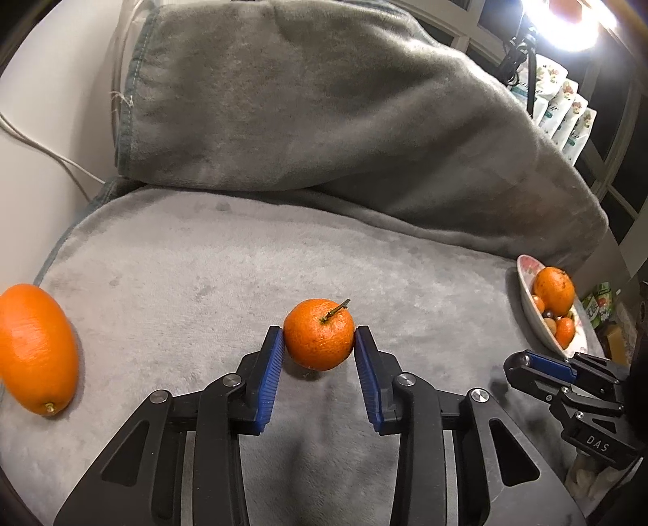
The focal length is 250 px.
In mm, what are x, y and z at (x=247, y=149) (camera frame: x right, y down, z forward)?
(-62, -103, 191)

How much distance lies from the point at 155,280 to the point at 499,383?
27.6 cm

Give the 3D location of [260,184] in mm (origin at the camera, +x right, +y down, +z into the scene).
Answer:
(-53, -76, 212)

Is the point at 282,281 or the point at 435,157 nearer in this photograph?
the point at 282,281

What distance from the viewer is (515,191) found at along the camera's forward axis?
8.71 inches

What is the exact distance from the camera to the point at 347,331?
116 millimetres

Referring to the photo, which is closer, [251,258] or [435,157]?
[251,258]

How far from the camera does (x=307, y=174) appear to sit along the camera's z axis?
0.21 meters

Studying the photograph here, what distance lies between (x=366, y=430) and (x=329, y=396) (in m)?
0.03

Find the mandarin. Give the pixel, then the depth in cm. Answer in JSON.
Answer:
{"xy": [319, 340], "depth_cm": 11.0}

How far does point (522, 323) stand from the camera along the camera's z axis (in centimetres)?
21.1

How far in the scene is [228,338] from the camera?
133 millimetres

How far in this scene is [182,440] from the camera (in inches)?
2.36

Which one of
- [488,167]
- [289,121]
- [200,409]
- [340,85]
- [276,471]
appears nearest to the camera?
[200,409]

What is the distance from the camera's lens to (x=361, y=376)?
0.10 m

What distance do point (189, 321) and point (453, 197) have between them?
0.27 m

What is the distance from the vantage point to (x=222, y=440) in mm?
51

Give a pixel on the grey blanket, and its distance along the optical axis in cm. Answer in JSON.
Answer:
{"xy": [251, 283], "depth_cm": 16.3}

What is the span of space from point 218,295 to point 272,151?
0.13 m
